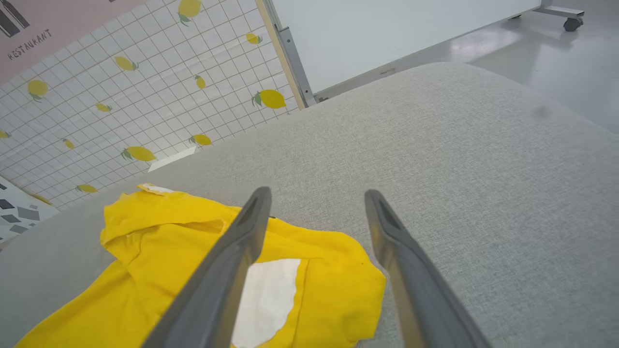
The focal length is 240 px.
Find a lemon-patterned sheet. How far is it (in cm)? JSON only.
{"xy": [168, 82], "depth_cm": 79.5}
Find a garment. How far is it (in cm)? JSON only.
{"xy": [166, 225], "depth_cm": 26.0}
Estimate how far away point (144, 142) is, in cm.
91.4
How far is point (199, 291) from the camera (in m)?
0.061
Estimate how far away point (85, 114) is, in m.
0.810
